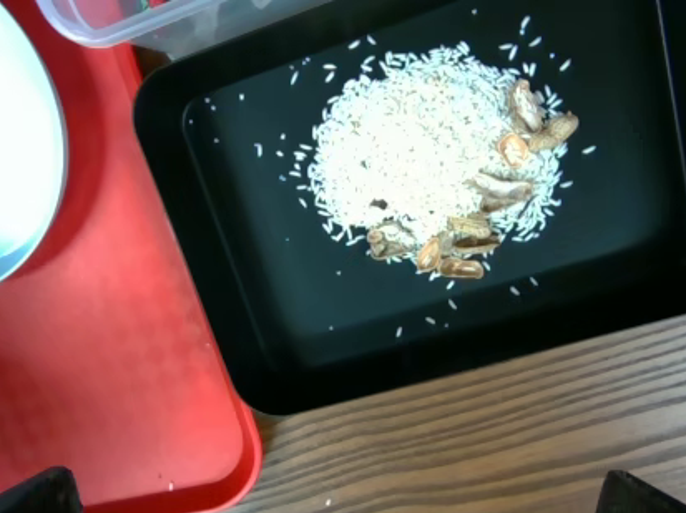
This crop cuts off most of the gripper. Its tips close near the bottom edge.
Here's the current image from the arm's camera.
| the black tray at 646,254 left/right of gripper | Right. |
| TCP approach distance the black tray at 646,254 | 20cm. |
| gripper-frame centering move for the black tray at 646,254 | Right: 17cm / down: 3cm. |
